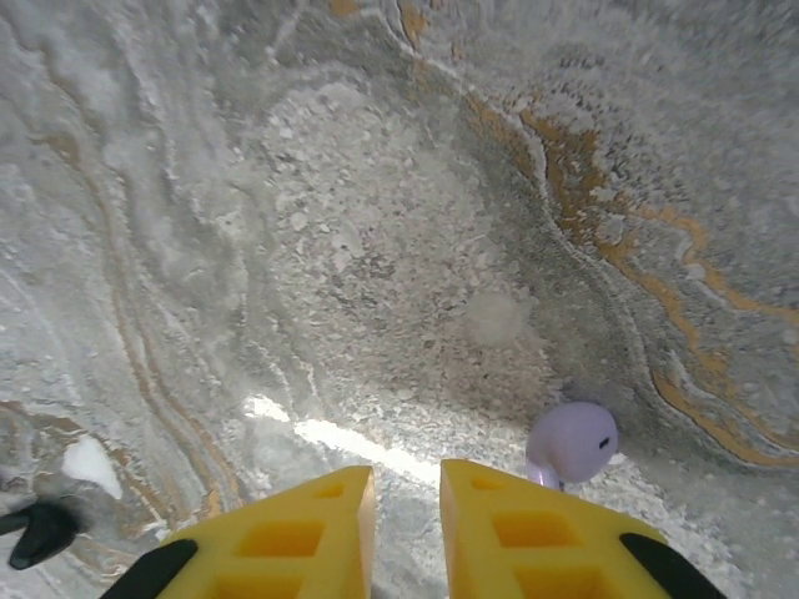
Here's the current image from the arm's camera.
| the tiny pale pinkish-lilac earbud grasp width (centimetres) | 1.8 |
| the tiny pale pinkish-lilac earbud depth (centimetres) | 9.7 |
